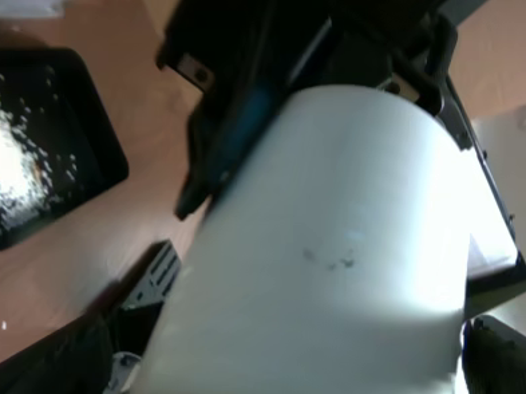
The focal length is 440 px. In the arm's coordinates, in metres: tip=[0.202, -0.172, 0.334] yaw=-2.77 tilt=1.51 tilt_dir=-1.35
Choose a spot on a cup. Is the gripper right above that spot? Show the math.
Cup: pixel (319, 239)
Going straight down, the gripper lands: left of the image
Error right in the image ≈ -0.021 m, after correcting for the viewing angle (in raw pixels, the point is right of the landing spot)
Error up in the image ≈ 0.003 m
Image right, in the arm's axes = (cos(yaw), sin(yaw)) = (cos(-2.77), sin(-2.77)) = (-0.932, -0.363)
Image up, in the arm's axes = (-sin(yaw), cos(yaw)) = (0.363, -0.932)
Move = error right · image right + error up · image up = -0.021 · (-0.932, -0.363) + 0.003 · (0.363, -0.932) = (0.021, 0.005) m
New position = tip + move = (0.202, -0.172) + (0.021, 0.005) = (0.223, -0.167) m
Length of the move = √(0.021² + 0.005²) = 0.022 m
Lined up (within 0.02 m)? 0.022 ≥ 0.02, so no
